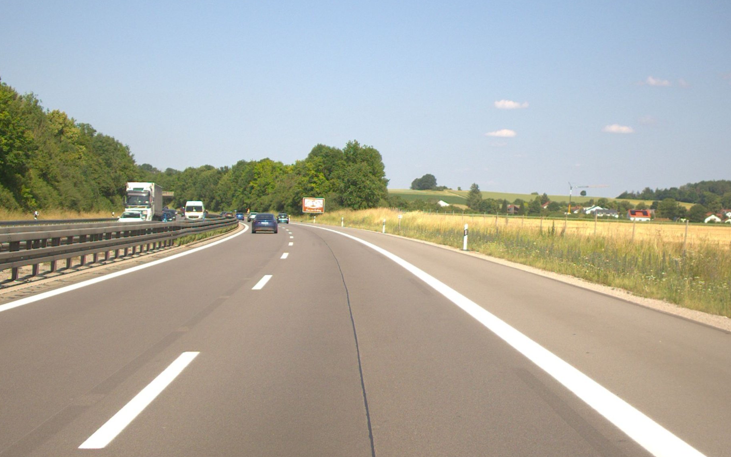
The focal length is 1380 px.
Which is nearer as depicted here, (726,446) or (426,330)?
(726,446)

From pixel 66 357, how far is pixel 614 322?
7.73 metres

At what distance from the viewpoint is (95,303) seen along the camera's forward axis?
21.5 metres

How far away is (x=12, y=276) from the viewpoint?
91.7ft

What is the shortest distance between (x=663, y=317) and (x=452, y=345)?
4883 mm

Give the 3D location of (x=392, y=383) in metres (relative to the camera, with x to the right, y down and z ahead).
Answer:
(0.24, 1.35, 12.12)

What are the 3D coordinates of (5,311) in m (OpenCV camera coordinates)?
(-5.25, 1.19, 20.04)

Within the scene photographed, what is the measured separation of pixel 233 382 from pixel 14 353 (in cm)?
335

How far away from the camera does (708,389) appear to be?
1171 centimetres

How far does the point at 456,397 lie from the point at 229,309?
32.0 feet

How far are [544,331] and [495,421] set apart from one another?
7.25m

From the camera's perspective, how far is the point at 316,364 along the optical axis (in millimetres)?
13430

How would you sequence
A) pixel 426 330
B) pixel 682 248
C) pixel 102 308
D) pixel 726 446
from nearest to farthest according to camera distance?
pixel 726 446 < pixel 426 330 < pixel 102 308 < pixel 682 248

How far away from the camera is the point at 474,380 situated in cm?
1218

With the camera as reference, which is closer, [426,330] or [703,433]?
[703,433]

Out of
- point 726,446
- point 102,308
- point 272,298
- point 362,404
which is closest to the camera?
point 726,446

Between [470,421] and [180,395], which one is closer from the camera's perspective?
[470,421]

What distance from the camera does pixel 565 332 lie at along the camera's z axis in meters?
16.9

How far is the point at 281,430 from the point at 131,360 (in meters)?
4.63

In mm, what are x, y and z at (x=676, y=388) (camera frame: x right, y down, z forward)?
(2645, 1352, 11766)

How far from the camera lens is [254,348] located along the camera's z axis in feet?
48.8

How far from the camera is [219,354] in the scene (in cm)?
1420

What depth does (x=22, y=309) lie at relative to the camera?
805 inches
